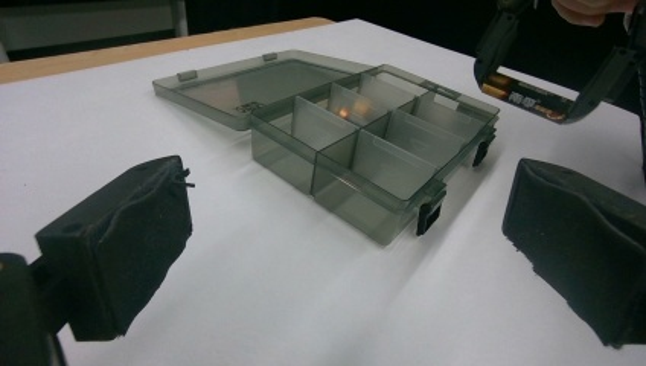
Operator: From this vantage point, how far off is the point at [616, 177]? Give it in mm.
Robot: roughly 331mm
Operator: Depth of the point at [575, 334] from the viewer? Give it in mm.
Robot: roughly 183mm
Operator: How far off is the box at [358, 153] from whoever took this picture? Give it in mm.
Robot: roughly 250mm
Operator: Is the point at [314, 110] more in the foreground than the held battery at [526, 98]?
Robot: no
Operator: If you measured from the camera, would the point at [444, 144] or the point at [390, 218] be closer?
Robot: the point at [390, 218]
